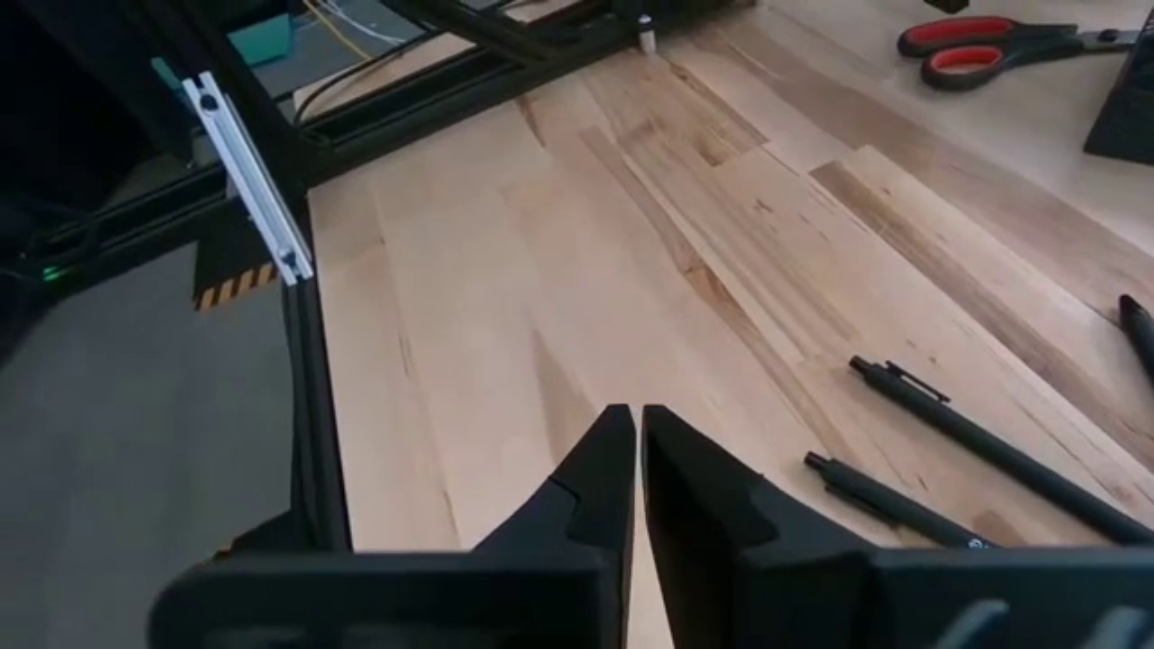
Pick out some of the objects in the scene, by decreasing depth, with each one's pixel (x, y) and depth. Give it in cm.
red and black scissors: [960, 54], 38.1 cm
black plastic part: [318, 487], 30.1 cm
black pen: [920, 399], 25.0 cm
black pen: [842, 482], 23.7 cm

